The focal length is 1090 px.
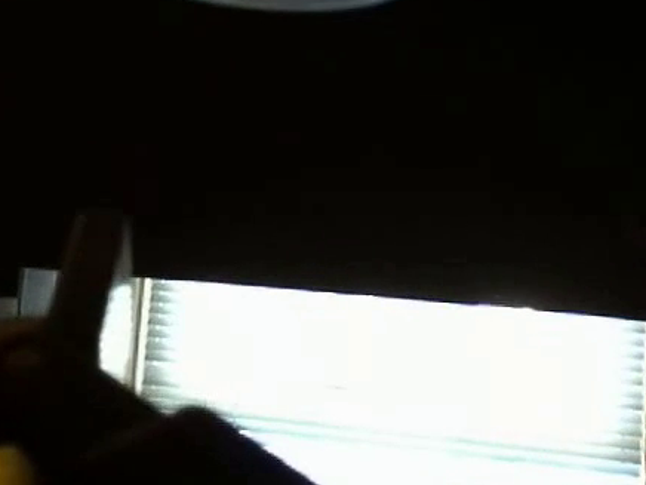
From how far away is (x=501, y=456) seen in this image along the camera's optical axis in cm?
169.4

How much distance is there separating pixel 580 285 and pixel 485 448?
142.1cm

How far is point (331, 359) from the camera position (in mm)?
1790

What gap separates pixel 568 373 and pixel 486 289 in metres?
1.39

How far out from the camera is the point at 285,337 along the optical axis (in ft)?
5.95

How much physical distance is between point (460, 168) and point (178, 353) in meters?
1.57

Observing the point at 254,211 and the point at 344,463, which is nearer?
the point at 254,211

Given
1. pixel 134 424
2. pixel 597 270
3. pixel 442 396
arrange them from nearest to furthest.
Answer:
pixel 134 424, pixel 597 270, pixel 442 396

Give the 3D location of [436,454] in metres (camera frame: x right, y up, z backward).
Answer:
(0.168, -0.320, -1.725)

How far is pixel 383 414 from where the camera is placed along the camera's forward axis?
5.764 ft

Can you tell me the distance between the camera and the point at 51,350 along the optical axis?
117mm

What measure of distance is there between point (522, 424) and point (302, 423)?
343 mm

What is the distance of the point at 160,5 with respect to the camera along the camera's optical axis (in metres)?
0.34

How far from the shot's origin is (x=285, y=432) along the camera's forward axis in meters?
1.79

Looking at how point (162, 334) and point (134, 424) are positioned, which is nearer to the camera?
point (134, 424)

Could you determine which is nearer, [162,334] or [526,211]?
[526,211]

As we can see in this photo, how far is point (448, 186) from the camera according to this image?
0.33m

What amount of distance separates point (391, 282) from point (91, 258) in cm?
19.9

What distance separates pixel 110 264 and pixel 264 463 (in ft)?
0.17

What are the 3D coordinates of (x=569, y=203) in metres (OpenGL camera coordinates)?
(0.071, 0.012, -0.326)

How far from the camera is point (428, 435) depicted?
5.686ft

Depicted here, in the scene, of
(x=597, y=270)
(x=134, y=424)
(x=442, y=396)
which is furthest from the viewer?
(x=442, y=396)

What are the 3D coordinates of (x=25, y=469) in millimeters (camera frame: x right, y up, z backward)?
(-29, -22, -107)
